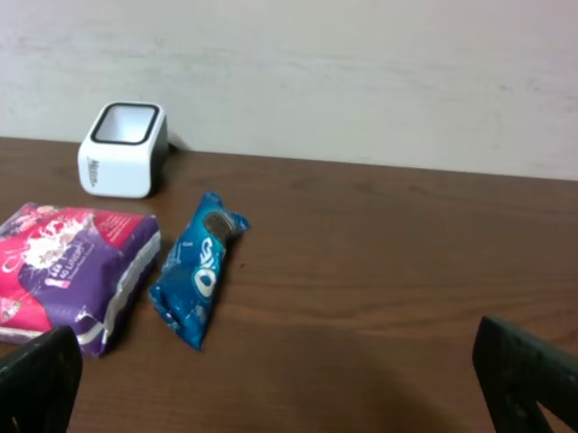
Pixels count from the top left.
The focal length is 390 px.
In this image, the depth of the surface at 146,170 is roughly four hundred fifty millimetres.
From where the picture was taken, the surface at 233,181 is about five hundred twenty-nine millimetres away.
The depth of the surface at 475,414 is two hundred sixty-five millimetres.
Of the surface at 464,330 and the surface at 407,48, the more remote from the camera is the surface at 407,48.
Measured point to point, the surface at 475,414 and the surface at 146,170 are three hundred ninety-two millimetres apart.
